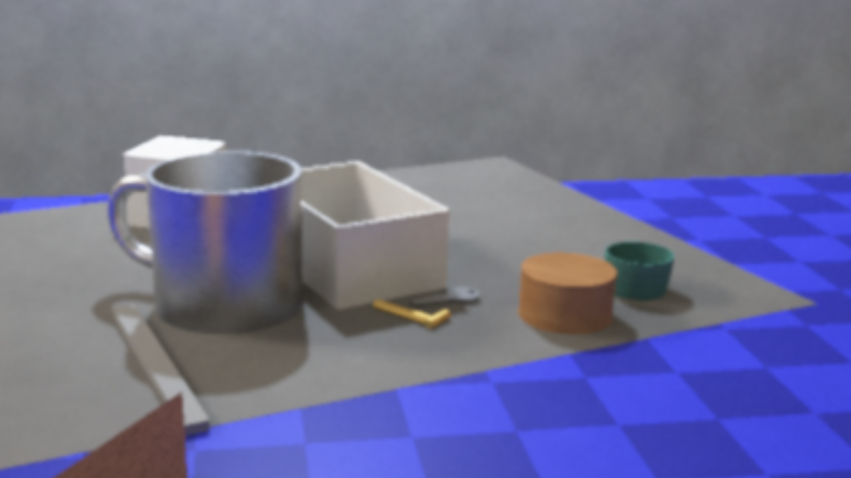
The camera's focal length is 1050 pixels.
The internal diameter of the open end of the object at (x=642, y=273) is 0.037 metres.
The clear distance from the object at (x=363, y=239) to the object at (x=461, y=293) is 0.009 metres.
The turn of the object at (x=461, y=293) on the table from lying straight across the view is 15°.
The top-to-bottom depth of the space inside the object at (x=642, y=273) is 0.017 metres.
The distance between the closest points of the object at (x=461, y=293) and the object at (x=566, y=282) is 0.024 metres.
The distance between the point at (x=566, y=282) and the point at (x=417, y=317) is 0.081 metres.
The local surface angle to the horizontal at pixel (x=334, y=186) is 90°.
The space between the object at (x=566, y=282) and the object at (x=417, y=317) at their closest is 0.038 metres.
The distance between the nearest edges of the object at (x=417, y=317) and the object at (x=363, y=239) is 0.007 metres.
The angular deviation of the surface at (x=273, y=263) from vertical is 0°.
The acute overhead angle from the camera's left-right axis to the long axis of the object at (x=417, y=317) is 37°.
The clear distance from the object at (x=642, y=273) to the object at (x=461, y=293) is 0.076 metres.
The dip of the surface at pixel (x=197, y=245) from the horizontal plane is 90°.
